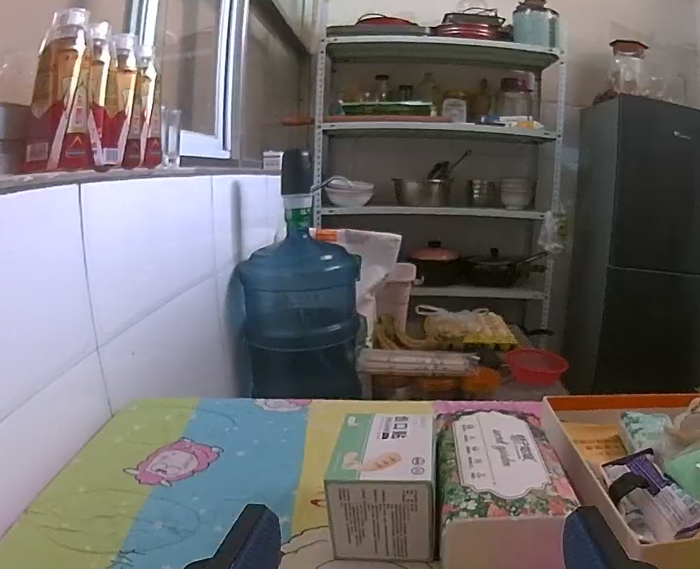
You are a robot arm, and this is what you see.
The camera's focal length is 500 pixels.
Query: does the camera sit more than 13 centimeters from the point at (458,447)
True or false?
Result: true
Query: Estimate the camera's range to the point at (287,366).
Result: 110.1 centimeters
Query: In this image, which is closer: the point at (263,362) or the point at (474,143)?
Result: the point at (263,362)
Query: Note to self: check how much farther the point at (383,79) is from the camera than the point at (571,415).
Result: 178.2 centimeters
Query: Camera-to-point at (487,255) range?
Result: 221.5 centimeters
